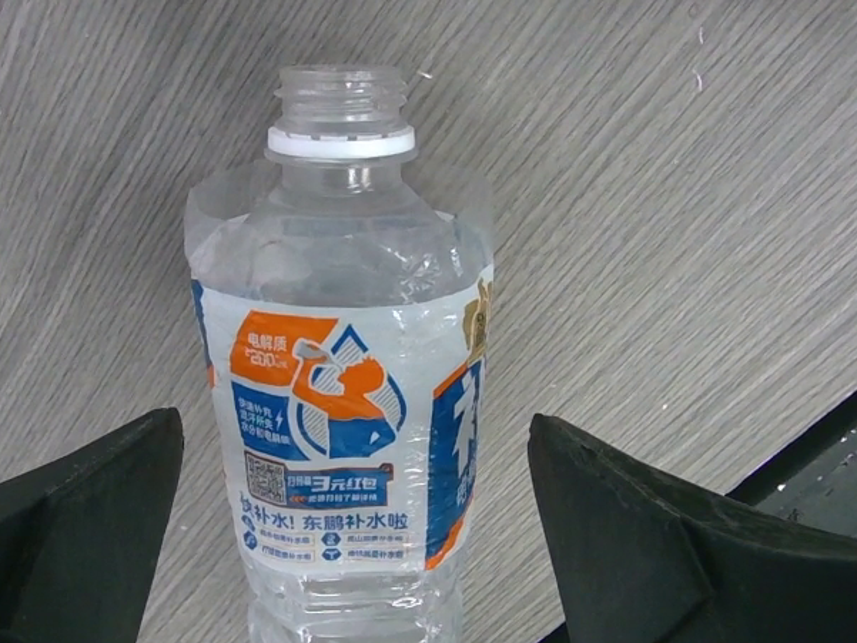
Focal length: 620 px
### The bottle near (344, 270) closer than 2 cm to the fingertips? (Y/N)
N.

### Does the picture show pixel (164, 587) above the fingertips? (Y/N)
N.

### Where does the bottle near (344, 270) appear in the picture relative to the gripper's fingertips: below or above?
Above.

